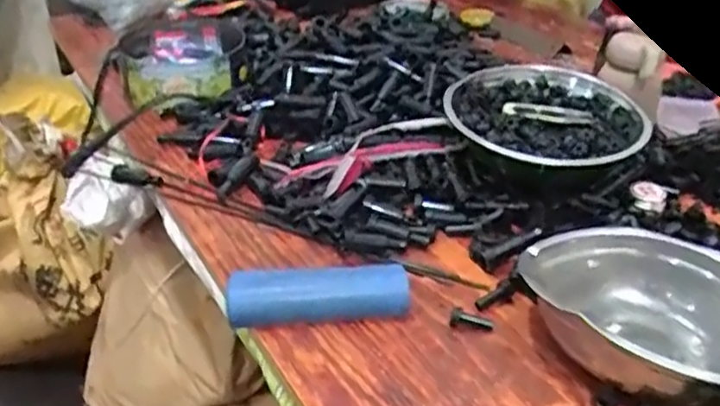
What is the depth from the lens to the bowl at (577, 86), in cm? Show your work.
Opposite edges: (442, 99), (647, 144)
True span across the view ≈ 24.4 cm
Span in the image = √((647 − 442)² + (144 − 99)²) = 210 px
Focal length ≈ 680 px
Depth = focal length × true span ÷ span in the image = 680 × 24.4 ÷ 210 = 79.0 cm
